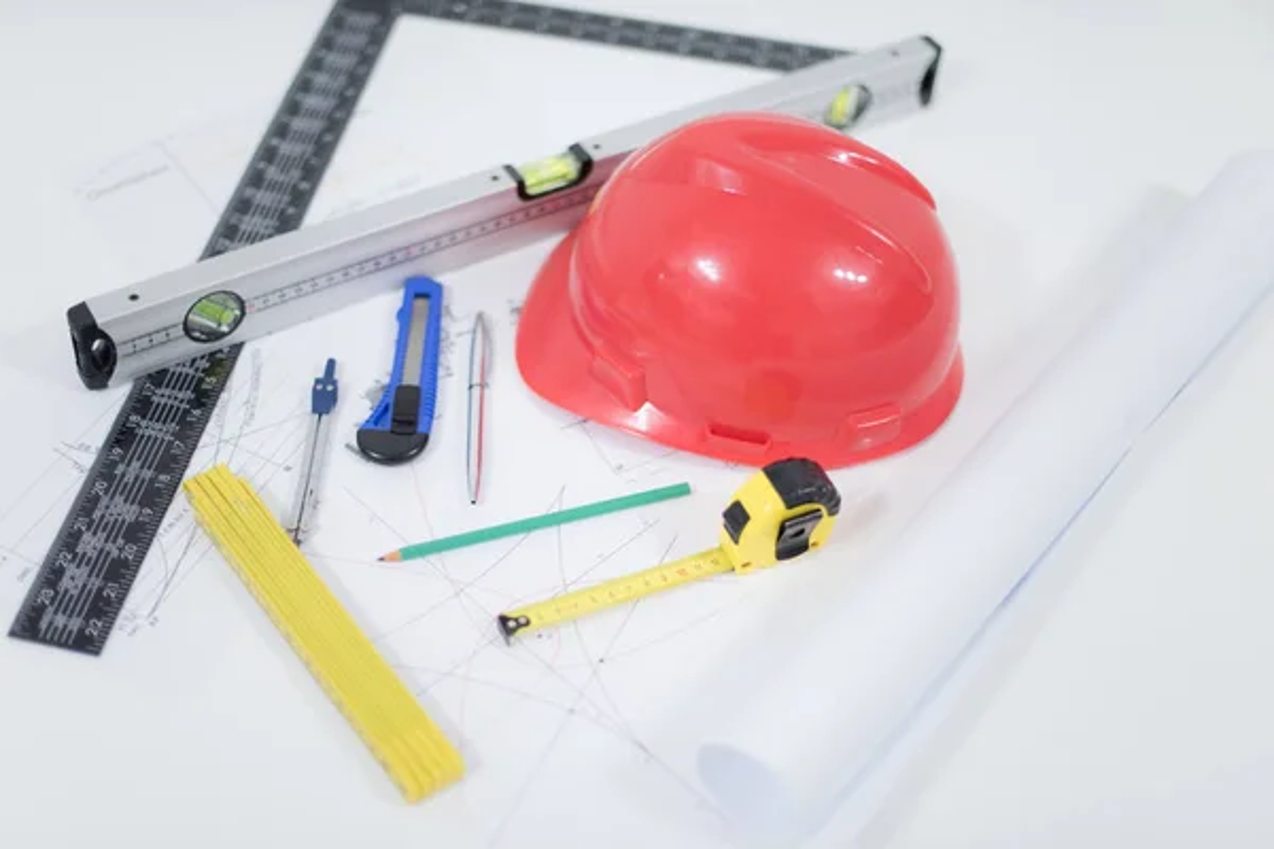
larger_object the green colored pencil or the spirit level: The spirit level.
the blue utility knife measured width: 0.028m.
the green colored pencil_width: 0.008m.
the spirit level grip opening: 0.050m.
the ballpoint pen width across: 0.009m.
